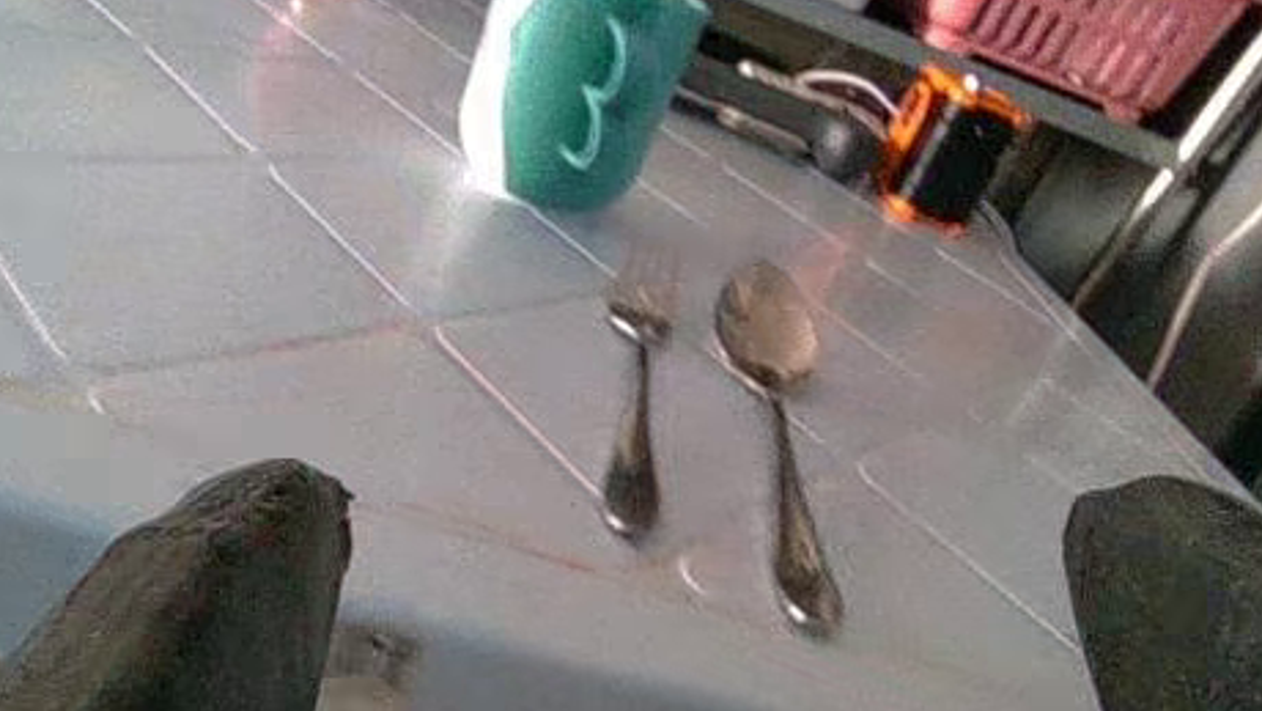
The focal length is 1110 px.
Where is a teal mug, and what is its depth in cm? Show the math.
Location: (585, 75)
Endpoints: (480, 44), (664, 115)
Size in the image = √((664 - 480)² + (115 - 44)²) = 197 px
Physical size ≈ 7.7 cm
Distance = focal length × physical size / size in the image = 1110 × 7.7 / 197 = 43.4 cm
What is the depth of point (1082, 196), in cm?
108.2
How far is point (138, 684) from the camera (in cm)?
6.5
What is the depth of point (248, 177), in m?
0.369
